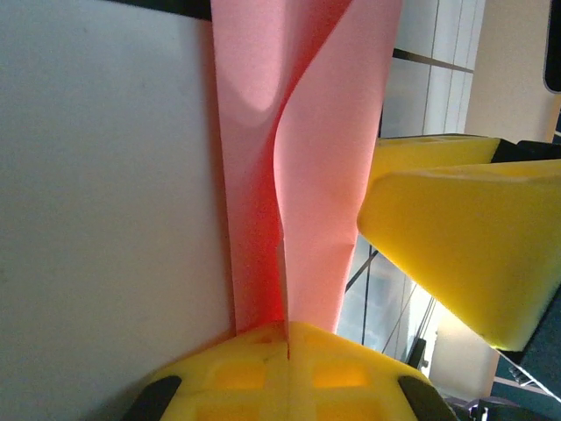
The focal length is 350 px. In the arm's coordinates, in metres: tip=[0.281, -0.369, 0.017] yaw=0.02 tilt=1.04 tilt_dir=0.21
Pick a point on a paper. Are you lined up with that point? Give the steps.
Paper: at (302, 66)
Going straight down, the gripper lands at: (258, 329)
Gap right in the image ≈ 0.006 m
Gap up in the image ≈ 0.069 m
Image right, in the arm's axes = (cos(yaw), sin(yaw)) = (cos(0.02), sin(0.02)) = (1.000, 0.020)
Image up, in the arm's axes = (-sin(yaw), cos(yaw)) = (-0.020, 1.000)
Move = gap right × image right + gap up × image up = 0.006 × (1.000, 0.020) + 0.069 × (-0.020, 1.000) = (0.005, 0.069) m
New position = tip + move = (0.281, -0.369) + (0.005, 0.069) = (0.286, -0.300) m
Distance to move = √(0.005² + 0.069²) = 0.069 m
Lined up (within 0.02 m)? 0.069 ≥ 0.02, so no
